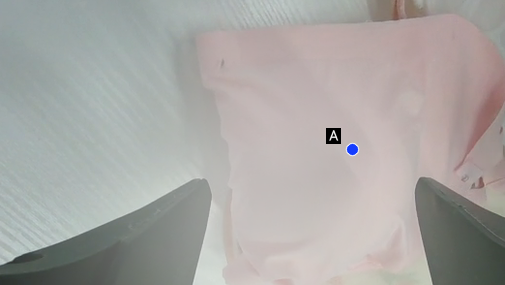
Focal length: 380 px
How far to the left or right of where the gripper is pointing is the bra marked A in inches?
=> right 0.8 inches
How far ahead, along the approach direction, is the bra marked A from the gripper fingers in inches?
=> about 1.3 inches
